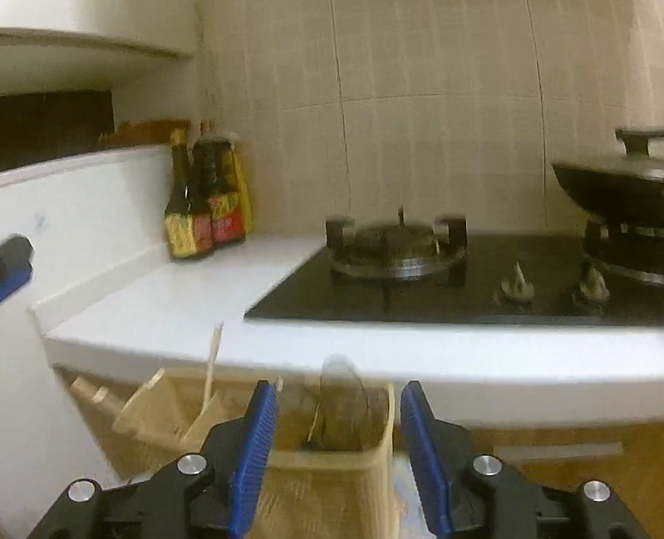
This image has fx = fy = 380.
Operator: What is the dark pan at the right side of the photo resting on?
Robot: A gas stove burner
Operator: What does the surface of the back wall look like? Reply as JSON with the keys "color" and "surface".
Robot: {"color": "beige", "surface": "large tiles with dark seams"}
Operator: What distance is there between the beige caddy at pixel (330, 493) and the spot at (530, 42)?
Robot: My estimate is 88.5 centimetres.
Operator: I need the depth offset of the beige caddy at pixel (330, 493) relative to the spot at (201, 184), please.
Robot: Estimated -57.9 centimetres.
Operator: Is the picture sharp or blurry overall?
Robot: The picture is somewhat blurry and soft, with fine details smeared.
